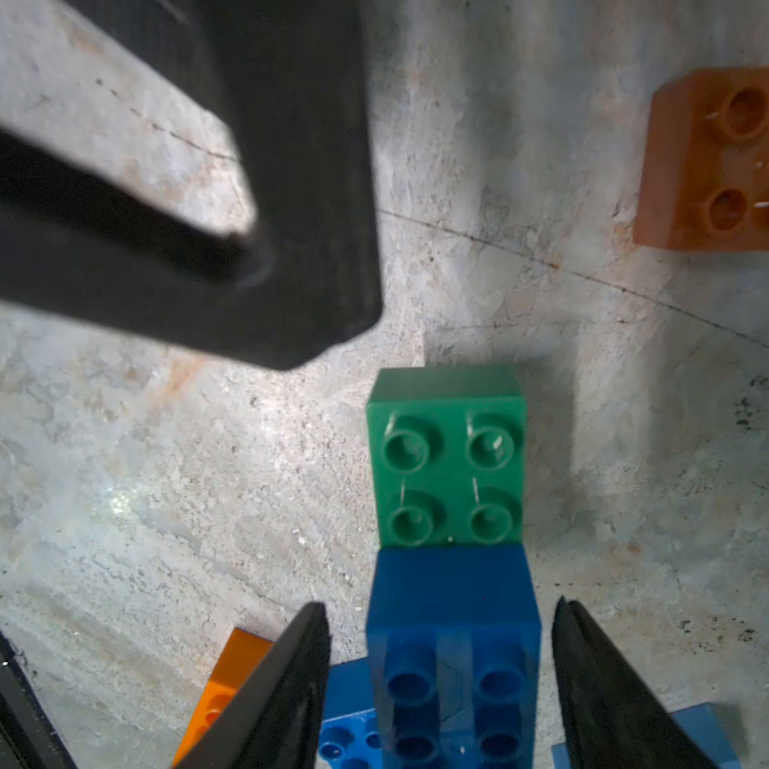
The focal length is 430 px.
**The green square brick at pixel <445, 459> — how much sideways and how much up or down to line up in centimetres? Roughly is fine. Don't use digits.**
Zero centimetres to the right and four centimetres up

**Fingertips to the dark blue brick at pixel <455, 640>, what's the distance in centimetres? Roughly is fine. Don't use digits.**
Two centimetres

